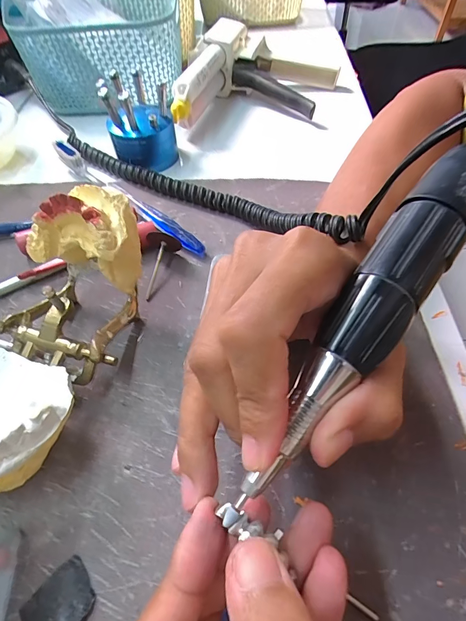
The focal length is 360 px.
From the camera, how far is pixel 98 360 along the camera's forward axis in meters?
0.187

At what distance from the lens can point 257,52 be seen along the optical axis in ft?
1.302

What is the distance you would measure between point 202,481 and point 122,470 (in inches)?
2.98

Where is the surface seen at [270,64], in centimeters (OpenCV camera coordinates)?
(4.3, -28.1, 41.1)

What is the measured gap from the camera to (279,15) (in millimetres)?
512

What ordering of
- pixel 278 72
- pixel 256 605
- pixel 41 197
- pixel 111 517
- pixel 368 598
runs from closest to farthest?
1. pixel 256 605
2. pixel 368 598
3. pixel 111 517
4. pixel 41 197
5. pixel 278 72

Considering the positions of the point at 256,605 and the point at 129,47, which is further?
the point at 129,47

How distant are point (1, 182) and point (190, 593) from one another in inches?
14.37

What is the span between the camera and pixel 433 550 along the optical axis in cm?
15.7

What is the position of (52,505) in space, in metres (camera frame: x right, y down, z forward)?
(-0.086, 0.093, 0.173)

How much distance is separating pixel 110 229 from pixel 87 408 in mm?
99

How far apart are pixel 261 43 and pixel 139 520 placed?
0.455m

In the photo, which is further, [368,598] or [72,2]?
[72,2]

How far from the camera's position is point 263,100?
397 mm

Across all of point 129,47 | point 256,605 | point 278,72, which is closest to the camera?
point 256,605

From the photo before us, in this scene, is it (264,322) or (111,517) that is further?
(111,517)

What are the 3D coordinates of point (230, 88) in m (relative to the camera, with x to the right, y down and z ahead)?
(-0.003, -0.250, 0.407)

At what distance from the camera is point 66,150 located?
319 mm

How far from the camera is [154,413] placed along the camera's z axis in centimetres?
19.8

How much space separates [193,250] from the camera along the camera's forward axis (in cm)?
26.2

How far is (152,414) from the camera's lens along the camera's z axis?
7.79 inches

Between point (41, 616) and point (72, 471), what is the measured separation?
56mm

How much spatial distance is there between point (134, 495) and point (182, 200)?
0.224 metres
